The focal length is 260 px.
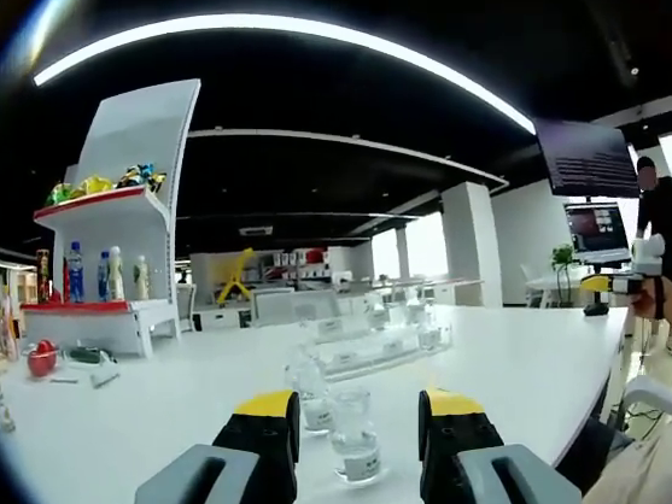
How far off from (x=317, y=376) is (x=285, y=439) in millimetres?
224

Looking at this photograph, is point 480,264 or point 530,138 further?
point 480,264

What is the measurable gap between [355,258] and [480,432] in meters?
6.176

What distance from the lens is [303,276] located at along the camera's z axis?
5.689 meters

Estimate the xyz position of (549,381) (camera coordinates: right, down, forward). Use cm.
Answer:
(31.8, 19.1, 24.4)

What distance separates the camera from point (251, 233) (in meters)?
5.781

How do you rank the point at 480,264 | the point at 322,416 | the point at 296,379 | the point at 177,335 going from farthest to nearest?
the point at 480,264 → the point at 177,335 → the point at 296,379 → the point at 322,416

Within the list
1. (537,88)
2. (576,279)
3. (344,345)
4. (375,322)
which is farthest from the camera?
(537,88)

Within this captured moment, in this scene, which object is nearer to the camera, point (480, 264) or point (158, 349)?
point (158, 349)

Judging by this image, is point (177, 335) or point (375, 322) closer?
point (375, 322)

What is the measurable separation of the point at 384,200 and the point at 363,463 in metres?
5.457

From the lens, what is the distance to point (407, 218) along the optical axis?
5.718 meters

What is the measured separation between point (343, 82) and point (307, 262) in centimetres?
411.6

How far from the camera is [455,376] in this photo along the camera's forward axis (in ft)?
1.217

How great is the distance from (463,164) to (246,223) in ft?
15.246

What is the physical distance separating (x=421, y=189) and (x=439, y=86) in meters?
2.785

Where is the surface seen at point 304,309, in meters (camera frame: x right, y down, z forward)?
(-0.171, 0.305, 1.338)

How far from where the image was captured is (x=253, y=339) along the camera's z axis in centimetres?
88.5

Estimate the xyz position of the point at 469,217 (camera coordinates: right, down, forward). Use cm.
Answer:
(242.5, -66.2, 417.9)

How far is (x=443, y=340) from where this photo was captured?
1.828 feet

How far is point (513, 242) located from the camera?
14.620 ft

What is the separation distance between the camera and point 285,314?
1.291 meters

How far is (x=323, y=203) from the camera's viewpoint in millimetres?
5237
